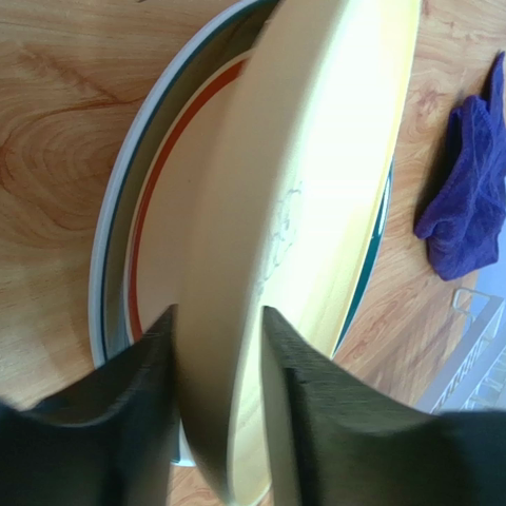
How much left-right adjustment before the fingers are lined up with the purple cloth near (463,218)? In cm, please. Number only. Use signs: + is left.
-19.4
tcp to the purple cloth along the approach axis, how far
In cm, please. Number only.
18.2
